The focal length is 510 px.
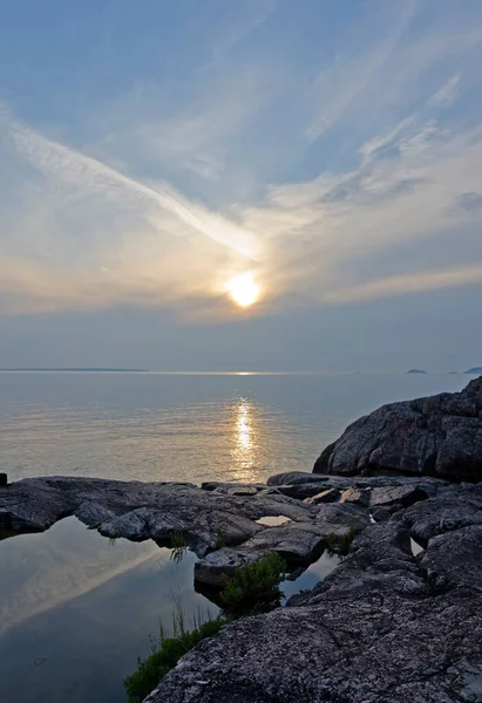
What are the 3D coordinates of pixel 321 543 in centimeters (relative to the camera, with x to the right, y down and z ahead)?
(268, 634, 1684)

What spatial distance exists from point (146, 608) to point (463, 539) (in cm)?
844

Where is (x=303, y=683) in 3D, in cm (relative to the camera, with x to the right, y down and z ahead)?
(83, 445, 682)

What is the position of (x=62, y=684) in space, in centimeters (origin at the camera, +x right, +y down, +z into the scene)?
(-331, 619, 945)

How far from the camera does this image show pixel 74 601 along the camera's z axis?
13.4 metres

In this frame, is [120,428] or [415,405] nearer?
[415,405]

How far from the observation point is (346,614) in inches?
357

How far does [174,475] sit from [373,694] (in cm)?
3498

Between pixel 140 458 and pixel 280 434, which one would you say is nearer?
pixel 140 458

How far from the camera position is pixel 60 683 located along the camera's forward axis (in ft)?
31.1

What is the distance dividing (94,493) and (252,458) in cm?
2625

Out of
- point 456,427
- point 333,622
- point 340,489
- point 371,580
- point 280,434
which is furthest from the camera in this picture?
point 280,434

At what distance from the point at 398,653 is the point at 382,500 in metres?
16.2

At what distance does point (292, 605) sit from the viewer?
11.6 meters

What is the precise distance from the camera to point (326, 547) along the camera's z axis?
17031mm

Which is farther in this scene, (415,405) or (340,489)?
(415,405)

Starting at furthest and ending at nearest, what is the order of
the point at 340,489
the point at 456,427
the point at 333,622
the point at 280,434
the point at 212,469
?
the point at 280,434 > the point at 212,469 > the point at 456,427 > the point at 340,489 > the point at 333,622

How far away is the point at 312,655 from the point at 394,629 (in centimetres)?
170

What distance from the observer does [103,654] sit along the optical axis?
10.6 m

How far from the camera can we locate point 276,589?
12.9 m

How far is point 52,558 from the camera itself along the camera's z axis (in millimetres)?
16734

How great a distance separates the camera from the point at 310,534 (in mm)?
17359

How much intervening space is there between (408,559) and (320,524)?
6.19 metres
